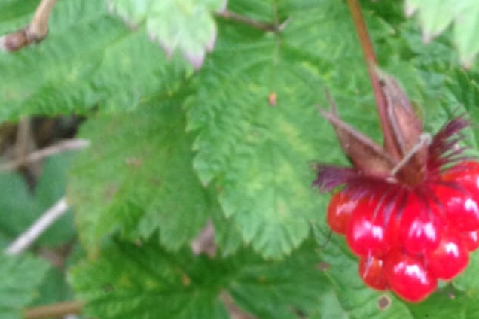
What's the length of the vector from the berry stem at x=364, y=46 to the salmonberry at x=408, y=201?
Roughly 0.017 m.
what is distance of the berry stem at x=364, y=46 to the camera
Roughly 0.121 m.
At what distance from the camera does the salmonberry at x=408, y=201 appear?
Roughly 0.112 m.
